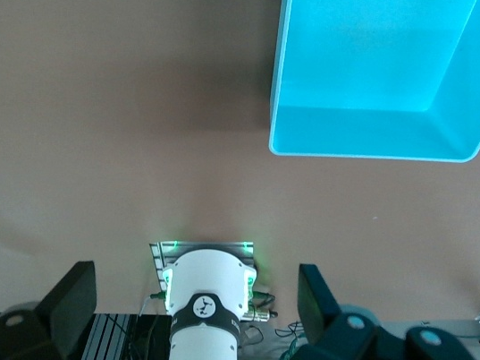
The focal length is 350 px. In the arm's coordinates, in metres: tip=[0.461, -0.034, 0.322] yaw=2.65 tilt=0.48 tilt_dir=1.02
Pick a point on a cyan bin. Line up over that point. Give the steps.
Cyan bin: at (365, 132)
Where the gripper would land: (218, 48)
Gap right in the picture ≈ 0.183 m
Gap up in the picture ≈ -0.088 m
Picture right, in the arm's axes = (cos(yaw), sin(yaw)) = (cos(2.65), sin(2.65)) = (-0.882, 0.472)
Picture up, in the arm's axes = (-sin(yaw), cos(yaw)) = (-0.472, -0.882)
Move = gap right × picture right + gap up × picture up = 0.183 × (-0.882, 0.472) + (-0.088) × (-0.472, -0.882) = (-0.120, 0.164) m
New position = tip + move = (0.461, -0.034) + (-0.120, 0.164) = (0.341, 0.130) m
Length of the move = √((-0.120)² + 0.164²) = 0.203 m
Lined up before the move (within 0.02 m)? 0.203 ≥ 0.02, so no
